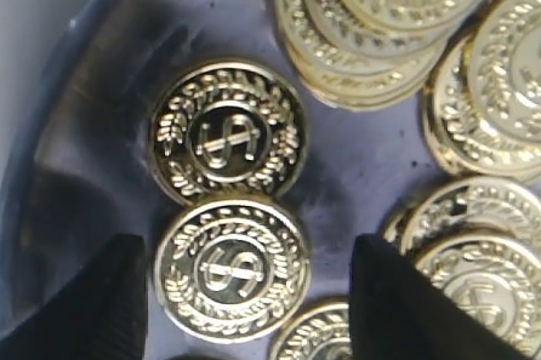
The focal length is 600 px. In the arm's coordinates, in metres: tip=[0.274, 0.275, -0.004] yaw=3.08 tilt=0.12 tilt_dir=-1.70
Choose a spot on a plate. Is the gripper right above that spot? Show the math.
Plate: at (103, 124)
Going straight down, the gripper lands at: (251, 261)
Offset right in the picture ~ -0.031 m
Offset up in the picture ~ 0.029 m
Picture right, in the arm's axes = (cos(yaw), sin(yaw)) = (cos(3.08), sin(3.08)) = (-0.998, 0.062)
Picture up, in the arm's axes = (-sin(yaw), cos(yaw)) = (-0.062, -0.998)
Move = offset right * picture right + offset up * picture up = -0.031 * (-0.998, 0.062) + 0.029 * (-0.062, -0.998) = (0.029, -0.031) m
Target = tip + move = (0.274, 0.275) + (0.029, -0.031) = (0.303, 0.244) m
Length of the move = sqrt(0.029**2 + (-0.031)**2) = 0.042 m
Lined up (within 0.02 m)? 0.042 >= 0.02, so no
